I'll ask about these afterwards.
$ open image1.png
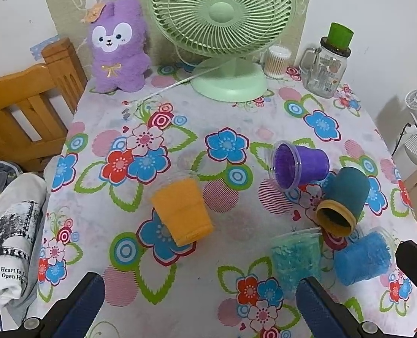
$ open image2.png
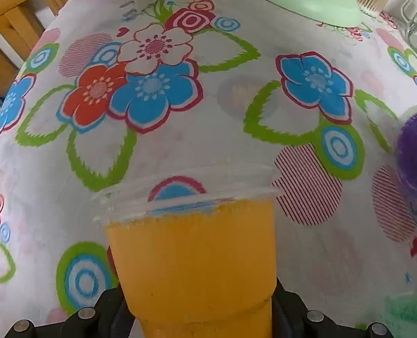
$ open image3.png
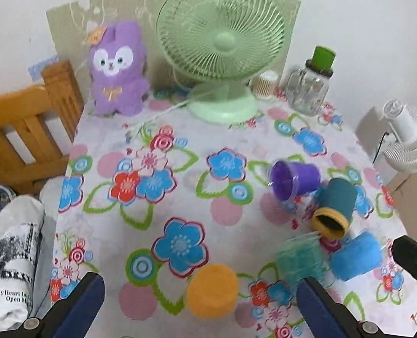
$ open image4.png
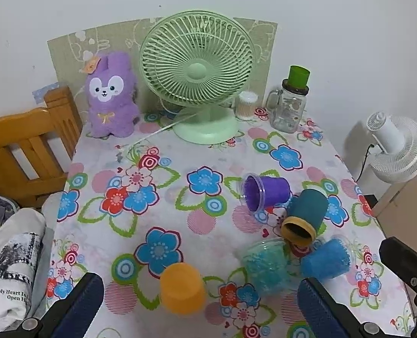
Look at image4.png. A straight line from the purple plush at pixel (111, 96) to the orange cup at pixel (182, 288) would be 47 cm long.
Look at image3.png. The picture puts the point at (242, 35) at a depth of 32 cm.
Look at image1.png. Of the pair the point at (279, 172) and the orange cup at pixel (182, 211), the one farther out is the point at (279, 172).
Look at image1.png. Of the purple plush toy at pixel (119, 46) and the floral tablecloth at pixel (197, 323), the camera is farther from the purple plush toy.
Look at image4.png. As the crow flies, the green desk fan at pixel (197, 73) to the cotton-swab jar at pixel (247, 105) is 26 cm.
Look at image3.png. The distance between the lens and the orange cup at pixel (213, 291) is 23 cm.
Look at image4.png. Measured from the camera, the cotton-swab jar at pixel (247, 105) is 63 cm away.
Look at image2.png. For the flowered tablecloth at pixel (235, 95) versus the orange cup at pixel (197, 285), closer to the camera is the orange cup.
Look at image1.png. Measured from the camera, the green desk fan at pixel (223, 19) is 29 cm away.
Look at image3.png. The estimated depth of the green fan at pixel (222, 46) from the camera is 34 cm.
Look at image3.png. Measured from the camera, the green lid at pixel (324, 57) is 46 cm away.
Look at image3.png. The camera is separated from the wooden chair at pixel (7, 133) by 54 cm.
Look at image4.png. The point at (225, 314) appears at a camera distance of 31 cm.
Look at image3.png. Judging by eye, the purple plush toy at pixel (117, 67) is 45 cm from the camera.
